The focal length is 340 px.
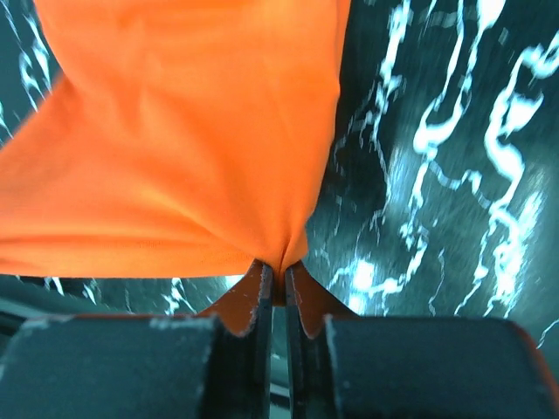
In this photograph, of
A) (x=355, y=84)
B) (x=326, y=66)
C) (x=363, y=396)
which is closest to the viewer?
(x=363, y=396)

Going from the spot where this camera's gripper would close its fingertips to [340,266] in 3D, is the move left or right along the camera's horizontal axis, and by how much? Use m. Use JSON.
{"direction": "right", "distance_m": 0.041}

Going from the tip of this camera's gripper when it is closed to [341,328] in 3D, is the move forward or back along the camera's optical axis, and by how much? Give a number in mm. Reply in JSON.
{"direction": "back", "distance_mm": 109}

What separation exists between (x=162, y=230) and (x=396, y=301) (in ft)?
0.52

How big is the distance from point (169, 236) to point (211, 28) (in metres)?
0.13

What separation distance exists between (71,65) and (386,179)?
22.2cm

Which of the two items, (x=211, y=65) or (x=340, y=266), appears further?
(x=340, y=266)

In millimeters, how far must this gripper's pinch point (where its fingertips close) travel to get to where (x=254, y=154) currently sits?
69

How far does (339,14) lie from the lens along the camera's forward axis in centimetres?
18.9

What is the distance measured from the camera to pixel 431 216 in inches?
8.53

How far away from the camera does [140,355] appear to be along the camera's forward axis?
3.2 cm

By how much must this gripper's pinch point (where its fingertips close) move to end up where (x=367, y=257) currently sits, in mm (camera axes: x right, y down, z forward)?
(59, 10, 82)

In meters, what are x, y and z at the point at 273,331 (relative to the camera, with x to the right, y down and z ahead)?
(-0.007, 0.089, 0.259)

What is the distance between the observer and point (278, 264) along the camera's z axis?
0.14m

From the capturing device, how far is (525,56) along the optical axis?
18.8 centimetres

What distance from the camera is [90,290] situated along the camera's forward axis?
0.29 m

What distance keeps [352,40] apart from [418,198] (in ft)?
0.35

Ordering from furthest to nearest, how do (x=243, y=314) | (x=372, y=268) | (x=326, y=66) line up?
(x=372, y=268)
(x=326, y=66)
(x=243, y=314)

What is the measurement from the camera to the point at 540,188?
19.9 cm

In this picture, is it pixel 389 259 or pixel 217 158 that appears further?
pixel 389 259

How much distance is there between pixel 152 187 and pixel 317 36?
0.420 ft

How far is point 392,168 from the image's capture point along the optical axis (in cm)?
21.6

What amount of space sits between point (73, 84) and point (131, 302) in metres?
0.17

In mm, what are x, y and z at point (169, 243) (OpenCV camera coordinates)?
(-62, 16, 188)

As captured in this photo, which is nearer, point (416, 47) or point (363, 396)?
point (363, 396)

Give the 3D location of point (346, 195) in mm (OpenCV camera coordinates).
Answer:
(42, -12, 226)

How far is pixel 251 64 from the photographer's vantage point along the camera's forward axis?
20.3 centimetres
